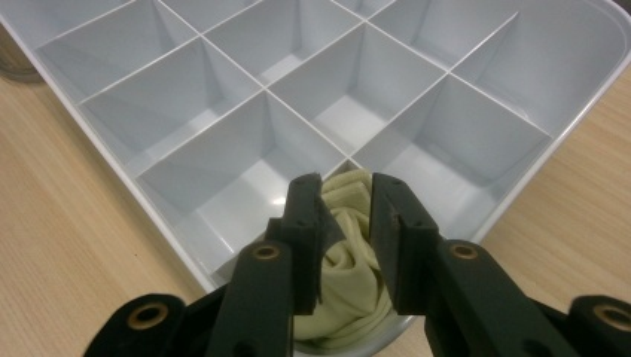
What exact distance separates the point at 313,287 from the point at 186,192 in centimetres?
12.6

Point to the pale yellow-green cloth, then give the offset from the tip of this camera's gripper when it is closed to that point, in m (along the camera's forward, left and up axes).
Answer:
[350, 283], offset (0.012, -0.005, -0.034)

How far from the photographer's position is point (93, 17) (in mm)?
242

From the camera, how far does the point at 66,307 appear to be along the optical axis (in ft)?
0.582

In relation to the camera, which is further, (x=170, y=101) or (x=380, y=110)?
(x=380, y=110)

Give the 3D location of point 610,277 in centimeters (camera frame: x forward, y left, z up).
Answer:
(17.8, -16.4, -5.5)

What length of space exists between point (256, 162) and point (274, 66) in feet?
0.291

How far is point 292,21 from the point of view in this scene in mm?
238

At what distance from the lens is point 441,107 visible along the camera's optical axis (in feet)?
0.636

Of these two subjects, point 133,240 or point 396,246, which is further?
point 133,240

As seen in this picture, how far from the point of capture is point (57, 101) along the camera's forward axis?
248 mm

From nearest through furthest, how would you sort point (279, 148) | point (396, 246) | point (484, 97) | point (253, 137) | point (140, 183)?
1. point (396, 246)
2. point (140, 183)
3. point (484, 97)
4. point (253, 137)
5. point (279, 148)

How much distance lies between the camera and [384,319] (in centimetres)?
12.8

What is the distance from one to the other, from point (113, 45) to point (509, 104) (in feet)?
0.916

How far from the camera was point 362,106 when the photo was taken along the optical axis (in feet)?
0.773

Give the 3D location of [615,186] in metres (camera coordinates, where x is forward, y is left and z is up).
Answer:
(0.204, -0.191, -0.005)

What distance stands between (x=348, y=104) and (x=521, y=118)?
111 mm

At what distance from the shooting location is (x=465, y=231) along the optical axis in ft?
0.605
